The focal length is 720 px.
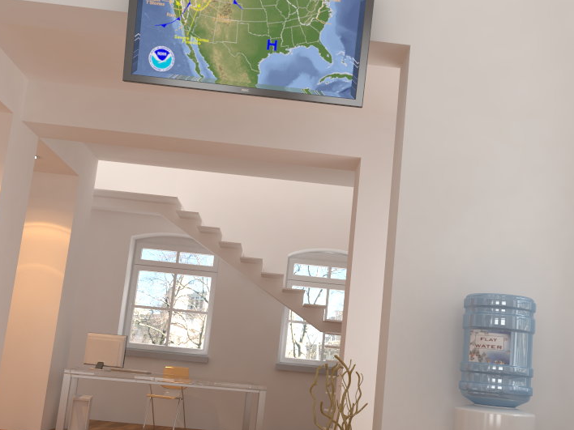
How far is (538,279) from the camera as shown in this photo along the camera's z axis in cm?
408

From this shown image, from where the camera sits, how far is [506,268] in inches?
161

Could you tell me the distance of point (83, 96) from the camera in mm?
6808

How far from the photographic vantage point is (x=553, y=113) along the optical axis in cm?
428

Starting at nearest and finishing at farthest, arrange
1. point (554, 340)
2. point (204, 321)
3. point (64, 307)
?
point (554, 340)
point (64, 307)
point (204, 321)

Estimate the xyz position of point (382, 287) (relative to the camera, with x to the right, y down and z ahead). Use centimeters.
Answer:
(87, 66, 651)

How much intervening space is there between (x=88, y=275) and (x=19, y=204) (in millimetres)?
3664

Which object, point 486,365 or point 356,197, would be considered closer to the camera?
point 486,365

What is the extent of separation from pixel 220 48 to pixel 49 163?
471cm

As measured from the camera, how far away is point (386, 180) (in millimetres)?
6709

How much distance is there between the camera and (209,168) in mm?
9343

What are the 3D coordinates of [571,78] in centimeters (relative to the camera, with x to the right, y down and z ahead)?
(173, -83, 432)

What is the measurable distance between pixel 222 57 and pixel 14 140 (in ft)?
10.5

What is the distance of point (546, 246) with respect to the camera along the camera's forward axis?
4.12 m

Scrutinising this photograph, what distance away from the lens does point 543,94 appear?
4.30 meters

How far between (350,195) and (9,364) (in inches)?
204

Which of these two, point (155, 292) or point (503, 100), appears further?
point (155, 292)

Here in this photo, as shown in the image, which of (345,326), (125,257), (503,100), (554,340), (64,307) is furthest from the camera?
(125,257)

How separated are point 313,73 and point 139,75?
3.26 feet

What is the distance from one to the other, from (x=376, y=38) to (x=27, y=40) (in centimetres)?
308

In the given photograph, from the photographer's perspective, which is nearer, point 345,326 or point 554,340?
point 554,340

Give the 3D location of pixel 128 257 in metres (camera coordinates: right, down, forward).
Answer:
(-2.29, 0.63, 10.50)

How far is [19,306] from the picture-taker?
331 inches
